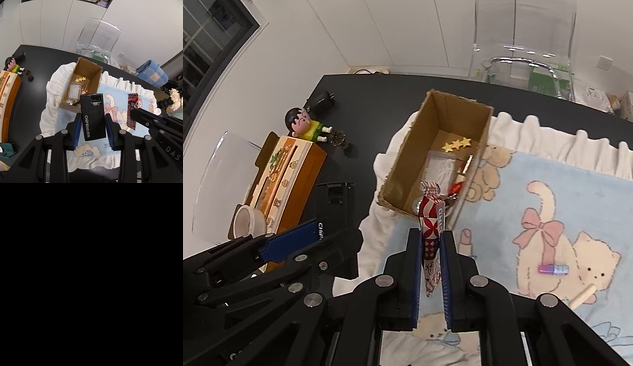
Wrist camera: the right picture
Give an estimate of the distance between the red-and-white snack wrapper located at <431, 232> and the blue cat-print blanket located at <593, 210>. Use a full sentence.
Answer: The straight-line distance between the red-and-white snack wrapper located at <431, 232> and the blue cat-print blanket located at <593, 210> is 0.404 metres.
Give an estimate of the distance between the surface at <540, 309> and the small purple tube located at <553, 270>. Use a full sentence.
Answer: The straight-line distance between the surface at <540, 309> and the small purple tube located at <553, 270> is 0.345 metres.
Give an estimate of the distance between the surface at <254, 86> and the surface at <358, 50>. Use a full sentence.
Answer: The straight-line distance between the surface at <254, 86> and the surface at <358, 50> is 0.818 metres.
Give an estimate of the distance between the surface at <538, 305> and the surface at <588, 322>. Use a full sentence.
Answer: The straight-line distance between the surface at <538, 305> and the surface at <588, 322> is 0.412 metres.
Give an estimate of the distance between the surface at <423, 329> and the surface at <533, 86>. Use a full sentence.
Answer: The straight-line distance between the surface at <423, 329> and the surface at <533, 86> is 1.319 metres.
